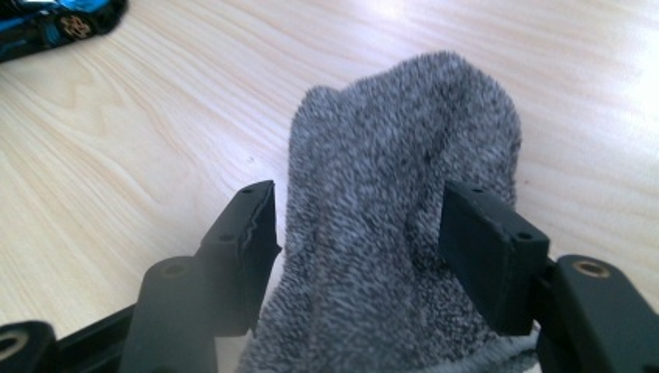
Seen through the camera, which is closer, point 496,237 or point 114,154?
point 496,237

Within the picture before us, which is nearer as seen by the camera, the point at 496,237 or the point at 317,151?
the point at 496,237

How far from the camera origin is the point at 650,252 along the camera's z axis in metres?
0.138

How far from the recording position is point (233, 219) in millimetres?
81

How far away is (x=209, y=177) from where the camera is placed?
18.4cm

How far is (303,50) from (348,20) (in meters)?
0.040

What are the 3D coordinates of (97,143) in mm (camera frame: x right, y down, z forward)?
(-143, -26, 207)

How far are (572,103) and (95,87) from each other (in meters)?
0.296

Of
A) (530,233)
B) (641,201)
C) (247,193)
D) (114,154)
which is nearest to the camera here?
(530,233)

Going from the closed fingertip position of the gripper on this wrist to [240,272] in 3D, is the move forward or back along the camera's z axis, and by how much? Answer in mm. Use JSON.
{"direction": "back", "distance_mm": 40}

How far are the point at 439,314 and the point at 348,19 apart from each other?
0.199m

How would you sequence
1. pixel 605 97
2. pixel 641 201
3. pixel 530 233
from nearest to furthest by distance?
pixel 530 233 < pixel 641 201 < pixel 605 97

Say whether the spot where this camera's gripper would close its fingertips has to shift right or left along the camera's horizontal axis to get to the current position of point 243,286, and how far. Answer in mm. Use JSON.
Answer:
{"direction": "left", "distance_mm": 27}

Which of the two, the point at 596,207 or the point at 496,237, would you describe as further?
the point at 596,207

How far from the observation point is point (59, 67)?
0.817ft

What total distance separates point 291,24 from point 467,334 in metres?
0.220

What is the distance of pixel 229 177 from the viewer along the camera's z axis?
7.17 inches

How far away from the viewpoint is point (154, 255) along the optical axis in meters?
0.165

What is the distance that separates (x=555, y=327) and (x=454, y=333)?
0.050 m

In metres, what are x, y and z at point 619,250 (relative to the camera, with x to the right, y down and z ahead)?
(0.121, 0.027, 0.140)

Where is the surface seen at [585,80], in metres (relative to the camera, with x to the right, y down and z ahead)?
(0.139, -0.058, 0.182)

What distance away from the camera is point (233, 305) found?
7.4cm

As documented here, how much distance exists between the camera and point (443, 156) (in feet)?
0.504

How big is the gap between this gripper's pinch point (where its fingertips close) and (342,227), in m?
0.011

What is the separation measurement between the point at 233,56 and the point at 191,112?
0.051 m

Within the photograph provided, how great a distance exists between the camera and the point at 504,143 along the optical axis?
148 mm

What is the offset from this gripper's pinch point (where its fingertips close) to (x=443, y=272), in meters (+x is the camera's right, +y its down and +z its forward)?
(0.033, 0.025, 0.012)
